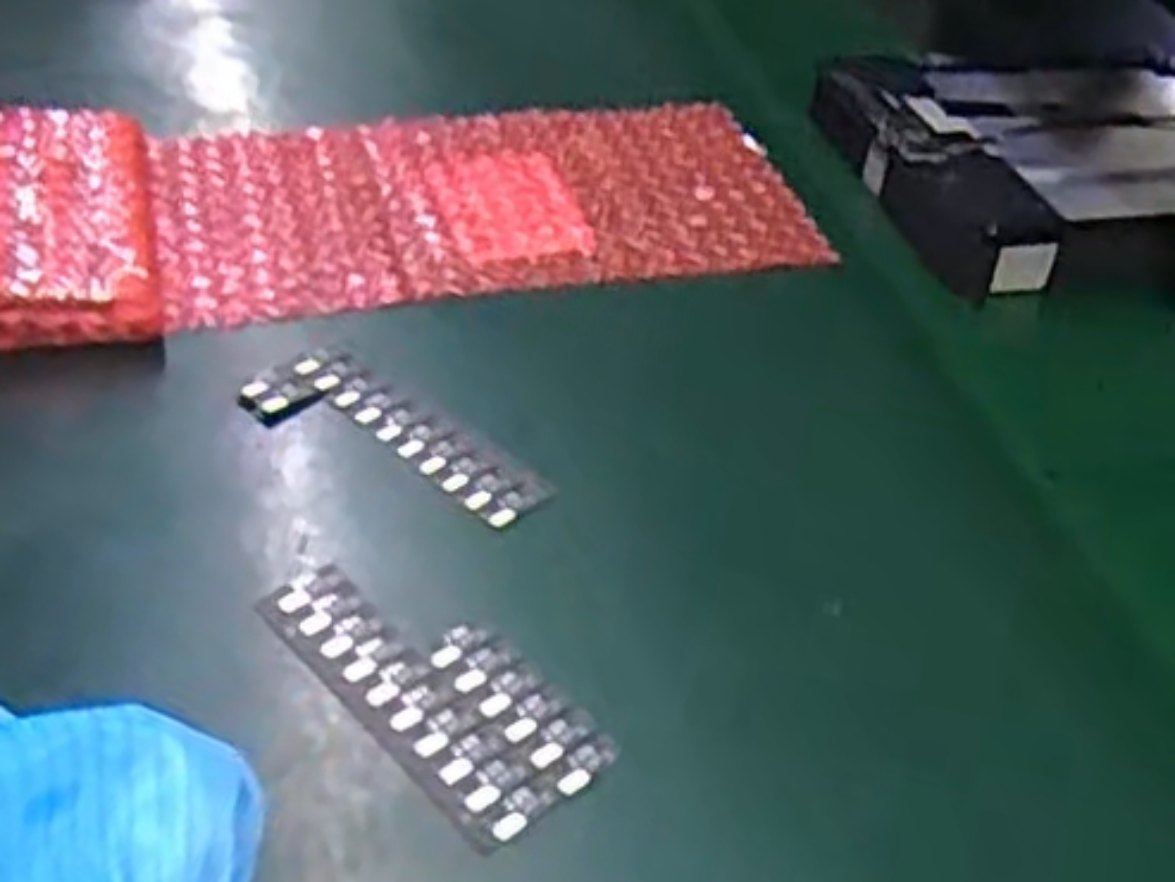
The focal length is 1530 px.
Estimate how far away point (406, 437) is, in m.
0.468
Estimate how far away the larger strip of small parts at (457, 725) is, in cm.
39.5
